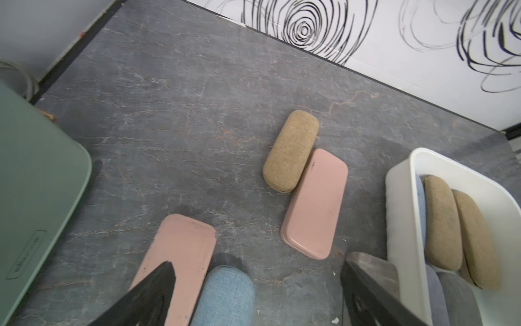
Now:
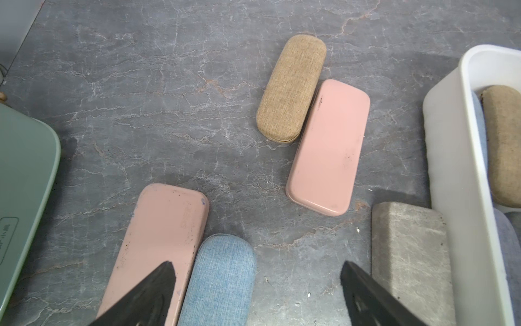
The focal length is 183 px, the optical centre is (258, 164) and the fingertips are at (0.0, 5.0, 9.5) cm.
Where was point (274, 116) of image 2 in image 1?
[278, 171]
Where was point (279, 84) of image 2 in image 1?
[283, 146]
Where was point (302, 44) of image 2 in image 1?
[302, 119]
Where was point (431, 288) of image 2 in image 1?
out of view
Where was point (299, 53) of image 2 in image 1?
[299, 125]
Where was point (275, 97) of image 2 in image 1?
[280, 155]
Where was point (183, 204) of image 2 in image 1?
[199, 236]
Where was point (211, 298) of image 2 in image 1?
[216, 324]
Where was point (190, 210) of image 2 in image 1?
[204, 242]
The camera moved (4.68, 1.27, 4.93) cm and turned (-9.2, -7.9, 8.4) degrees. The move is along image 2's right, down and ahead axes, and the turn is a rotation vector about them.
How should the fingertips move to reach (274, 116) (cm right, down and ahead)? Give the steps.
Same point in image 1: (278, 171)
Lens distortion: small
With the camera's turn undone = (278, 171) rotated by (9.2, 7.9, -8.4) degrees = (303, 136)
Parallax in x = 303 − 274 = 29 px
Pixels from centre = 303 − 258 = 45 px
Depth = (focal length × move right − pixels from centre × move ahead) / parallax = (183 × 4.68 − 45 × 4.93) / 29 = (856.44 − 221.85) / 29 = 634.59 / 29 = 21.9 cm
Right of the camera ≈ 1.8 cm
Down from the camera ≈ -5.4 cm
Offset = (right, down, depth) − fingertips = (1.8, -5.4, 21.9) − (0.0, 5.0, 9.5) = (1.8, -10.4, 12.4) cm
Would closing now pinch that exact spot? no
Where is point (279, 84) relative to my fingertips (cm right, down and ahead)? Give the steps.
Same point in image 1: (283, 146)
Lens distortion: small
With the camera's turn undone = (283, 146) rotated by (9.2, 7.9, -8.4) degrees = (305, 109)
Parallax in x = 305 − 279 = 26 px
Pixels from centre = 305 − 258 = 47 px
Depth = (focal length × move right − pixels from centre × move ahead) / parallax = (183 × 4.68 − 47 × 4.93) / 26 = (856.44 − 231.71) / 26 = 624.73 / 26 = 24.0 cm
Right of the camera ≈ 2.7 cm
Down from the camera ≈ -9.9 cm
Offset = (right, down, depth) − fingertips = (2.7, -9.9, 24.0) − (0.0, 5.0, 9.5) = (2.7, -14.9, 14.5) cm
Would closing now pinch that exact spot? no
